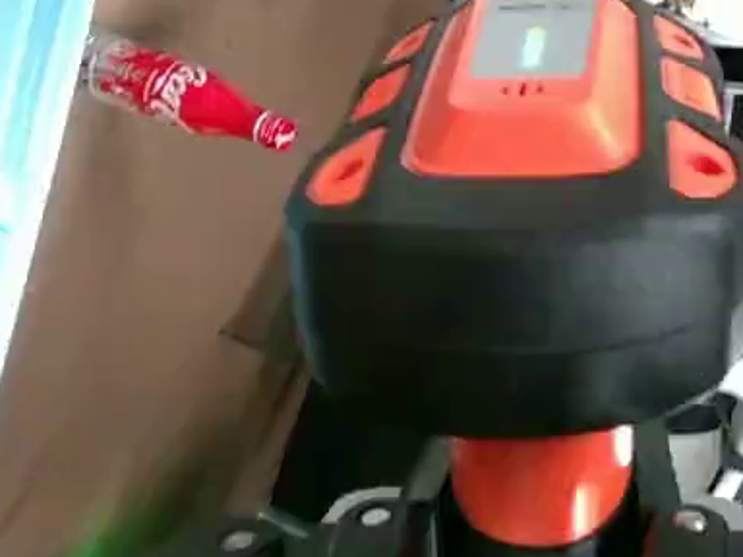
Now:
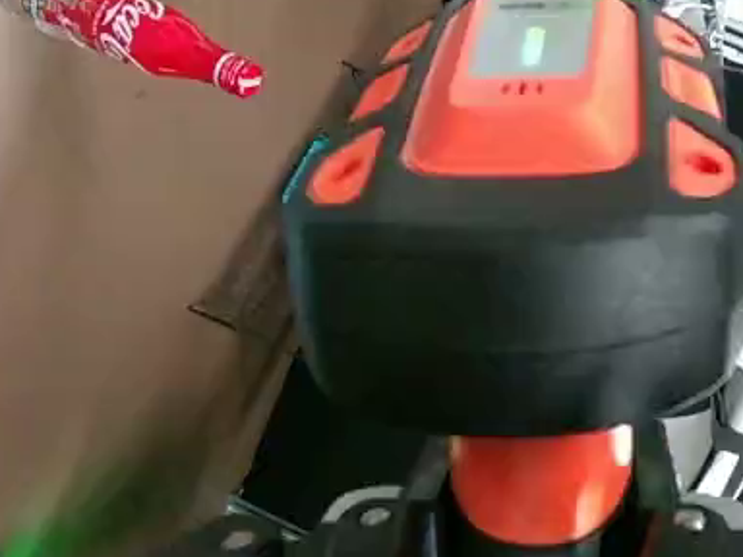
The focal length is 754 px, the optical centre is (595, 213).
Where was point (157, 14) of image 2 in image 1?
[200, 81]
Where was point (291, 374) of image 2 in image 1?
[309, 392]
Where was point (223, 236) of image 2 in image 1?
[249, 262]
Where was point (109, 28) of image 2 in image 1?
[159, 95]
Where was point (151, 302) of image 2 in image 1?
[188, 328]
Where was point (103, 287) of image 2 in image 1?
[147, 317]
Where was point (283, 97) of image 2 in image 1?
[300, 130]
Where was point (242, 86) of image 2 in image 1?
[279, 141]
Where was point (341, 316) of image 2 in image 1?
on the gripper
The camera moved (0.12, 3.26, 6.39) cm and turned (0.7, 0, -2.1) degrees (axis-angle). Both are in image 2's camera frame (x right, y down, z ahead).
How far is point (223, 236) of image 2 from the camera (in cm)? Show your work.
Same point in image 1: (249, 262)
Lens distortion: small
Corrected for the turn = (249, 262) rotated by (-0.7, 0, 2.1) degrees = (247, 259)
Parallax in x = 247 - 223 = 24 px
Pixels from centre = 247 - 595 = -348 px
Depth = (focal length * move right - pixels from centre * move ahead) / parallax = (754 * 0.12 - (-348) * 6.39) / 24 = (90.48 - (-2223.72)) / 24 = 2314.2 / 24 = 96.4 cm
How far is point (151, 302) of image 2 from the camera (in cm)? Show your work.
Same point in image 1: (188, 328)
Lens distortion: small
Corrected for the turn = (188, 328) rotated by (-0.7, 0, 2.1) degrees = (183, 322)
Parallax in x = 183 - 151 = 32 px
Pixels from centre = 183 - 595 = -412 px
Depth = (focal length * move right - pixels from centre * move ahead) / parallax = (754 * 0.12 - (-412) * 6.39) / 32 = (90.48 - (-2632.68)) / 32 = 2723.16 / 32 = 85.1 cm
